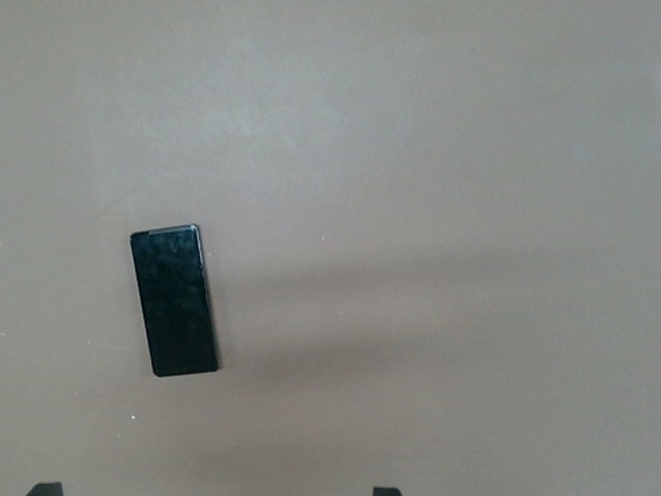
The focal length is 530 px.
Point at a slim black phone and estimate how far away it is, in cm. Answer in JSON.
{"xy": [168, 253], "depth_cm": 54.4}
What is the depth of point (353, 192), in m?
0.525
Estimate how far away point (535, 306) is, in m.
0.539
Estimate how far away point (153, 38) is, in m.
0.504
